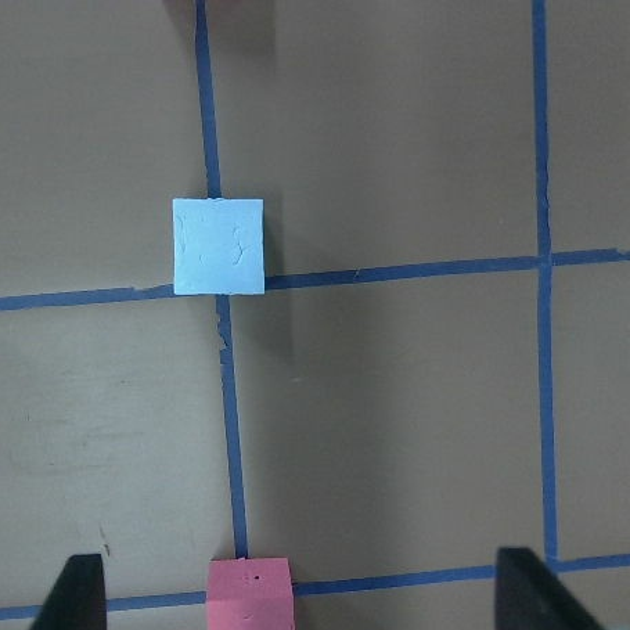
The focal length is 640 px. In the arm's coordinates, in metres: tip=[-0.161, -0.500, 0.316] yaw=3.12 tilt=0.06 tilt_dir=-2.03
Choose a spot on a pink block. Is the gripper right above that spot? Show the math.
Pink block: pixel (249, 601)
Where the gripper would land: (255, 386)
Error right in the image ≈ -0.008 m
Error up in the image ≈ -0.140 m
Image right, in the arm's axes = (cos(yaw), sin(yaw)) = (cos(3.12), sin(3.12)) = (-1.000, 0.022)
Image up, in the arm's axes = (-sin(yaw), cos(yaw)) = (-0.022, -1.000)
Move = error right × image right + error up × image up = -0.008 × (-1.000, 0.022) + (-0.140) × (-0.022, -1.000) = (0.011, 0.140) m
Goal = tip + move = (-0.161, -0.500) + (0.011, 0.140) = (-0.150, -0.360) m
Length of the move = √(0.011² + 0.140²) = 0.140 m
Lined up (within 0.02 m)? 0.140 ≥ 0.02, so no
